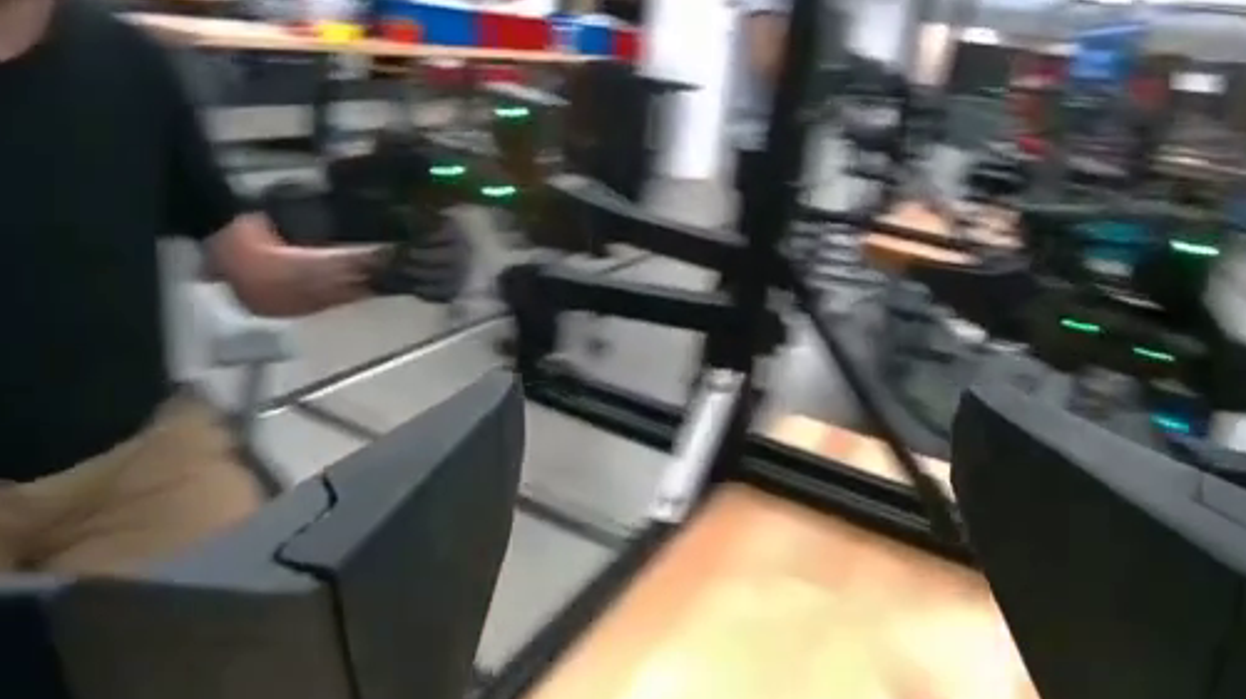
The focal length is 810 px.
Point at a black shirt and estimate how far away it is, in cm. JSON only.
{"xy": [43, 152], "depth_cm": 79.7}
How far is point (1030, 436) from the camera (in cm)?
8.5
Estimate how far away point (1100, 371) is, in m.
0.602
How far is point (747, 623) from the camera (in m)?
0.594
